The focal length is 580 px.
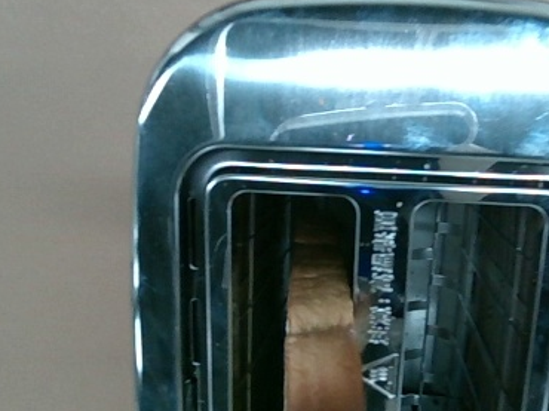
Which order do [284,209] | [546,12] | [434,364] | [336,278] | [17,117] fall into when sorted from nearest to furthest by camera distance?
[546,12] < [336,278] < [284,209] < [434,364] < [17,117]

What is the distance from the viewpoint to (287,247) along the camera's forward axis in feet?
0.675

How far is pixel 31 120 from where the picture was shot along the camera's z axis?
14.44 inches

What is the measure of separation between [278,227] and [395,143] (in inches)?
2.46

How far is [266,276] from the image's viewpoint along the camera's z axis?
0.193 m

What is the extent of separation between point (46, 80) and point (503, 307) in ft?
0.971

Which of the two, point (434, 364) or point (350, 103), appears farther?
point (434, 364)

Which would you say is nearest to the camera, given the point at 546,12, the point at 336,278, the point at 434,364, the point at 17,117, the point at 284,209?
the point at 546,12

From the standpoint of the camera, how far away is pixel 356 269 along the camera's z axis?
163 millimetres

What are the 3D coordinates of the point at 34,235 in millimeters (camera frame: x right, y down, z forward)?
(-153, 20, 381)

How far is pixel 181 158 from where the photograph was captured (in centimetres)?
16.4

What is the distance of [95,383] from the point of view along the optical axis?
15.48 inches

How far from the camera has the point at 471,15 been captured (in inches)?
5.74

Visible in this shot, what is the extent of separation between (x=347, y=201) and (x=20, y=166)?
27.3 cm

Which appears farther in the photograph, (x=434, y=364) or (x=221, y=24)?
(x=434, y=364)

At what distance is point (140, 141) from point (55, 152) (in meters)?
0.224

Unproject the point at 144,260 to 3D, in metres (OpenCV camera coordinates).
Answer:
(-0.038, 0.016, 0.173)

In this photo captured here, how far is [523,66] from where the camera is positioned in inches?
5.63

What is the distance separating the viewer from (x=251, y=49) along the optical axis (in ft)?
0.505

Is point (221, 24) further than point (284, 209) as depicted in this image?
No

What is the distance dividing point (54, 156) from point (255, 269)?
0.230 meters

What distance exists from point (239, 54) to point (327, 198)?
48 millimetres

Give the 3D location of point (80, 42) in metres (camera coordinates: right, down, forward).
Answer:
(-0.113, -0.095, 0.353)
